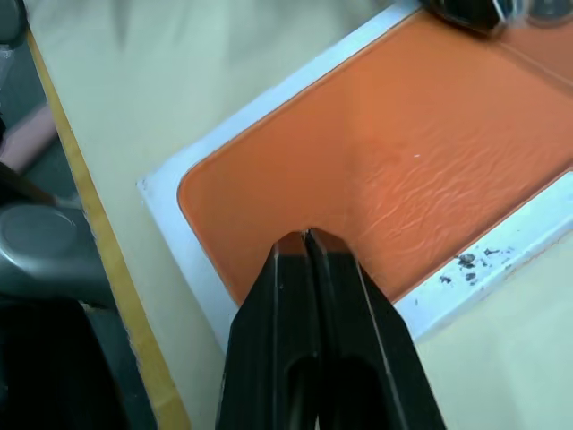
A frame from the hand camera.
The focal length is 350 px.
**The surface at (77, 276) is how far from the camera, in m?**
0.310 m.

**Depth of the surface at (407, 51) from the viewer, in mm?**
124 mm.

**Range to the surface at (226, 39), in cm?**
17.9 cm.

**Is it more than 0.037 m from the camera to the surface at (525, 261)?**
Yes.

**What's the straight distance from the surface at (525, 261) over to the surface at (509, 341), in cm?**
2.4 cm.

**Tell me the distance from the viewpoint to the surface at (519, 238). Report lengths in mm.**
90 mm.

